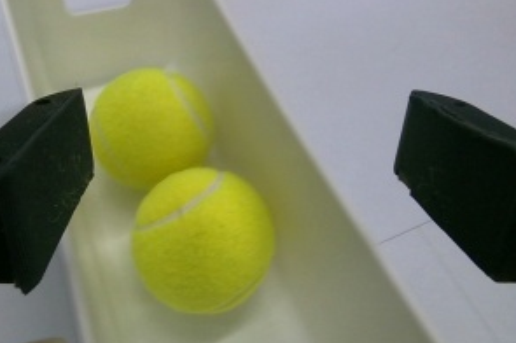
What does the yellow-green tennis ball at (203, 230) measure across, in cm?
Somewhere near 6.4cm.

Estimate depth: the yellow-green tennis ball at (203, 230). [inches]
About 6.2in.

